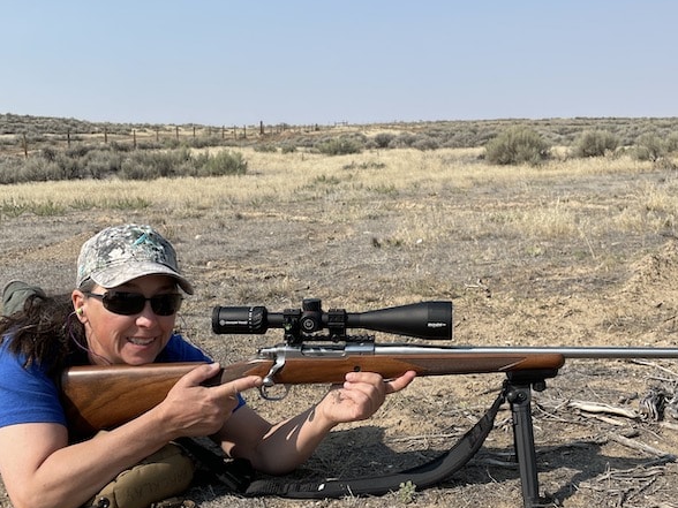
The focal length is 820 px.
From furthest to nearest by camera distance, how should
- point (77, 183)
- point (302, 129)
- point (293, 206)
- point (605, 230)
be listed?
point (302, 129)
point (77, 183)
point (293, 206)
point (605, 230)

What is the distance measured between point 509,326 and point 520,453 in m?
3.92

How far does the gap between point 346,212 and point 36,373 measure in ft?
42.2

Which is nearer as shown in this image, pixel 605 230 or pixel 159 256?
pixel 159 256

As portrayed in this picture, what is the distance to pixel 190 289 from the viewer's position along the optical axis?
3.43m

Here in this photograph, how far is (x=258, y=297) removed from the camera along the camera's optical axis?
878 centimetres

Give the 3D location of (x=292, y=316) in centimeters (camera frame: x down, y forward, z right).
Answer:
(25, 332, -19)

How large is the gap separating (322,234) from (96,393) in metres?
10.1

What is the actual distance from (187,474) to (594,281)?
253 inches

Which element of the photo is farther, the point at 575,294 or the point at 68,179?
the point at 68,179

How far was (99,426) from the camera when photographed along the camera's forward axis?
3347mm

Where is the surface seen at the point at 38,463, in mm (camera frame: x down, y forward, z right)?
(810, 3126, -1161)

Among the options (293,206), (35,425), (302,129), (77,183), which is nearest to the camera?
(35,425)

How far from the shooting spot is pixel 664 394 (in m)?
4.80

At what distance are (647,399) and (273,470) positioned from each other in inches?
89.1

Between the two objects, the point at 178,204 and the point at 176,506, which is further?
the point at 178,204

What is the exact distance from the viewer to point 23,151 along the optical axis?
37.9m

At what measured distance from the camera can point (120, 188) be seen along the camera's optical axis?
22.4m

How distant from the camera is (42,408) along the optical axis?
3.16 m

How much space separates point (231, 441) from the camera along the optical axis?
3.91 meters

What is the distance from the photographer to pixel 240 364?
330cm

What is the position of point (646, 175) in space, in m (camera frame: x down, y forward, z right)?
(-2.06, 22.12, 8.15)

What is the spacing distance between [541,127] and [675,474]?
70.6 meters
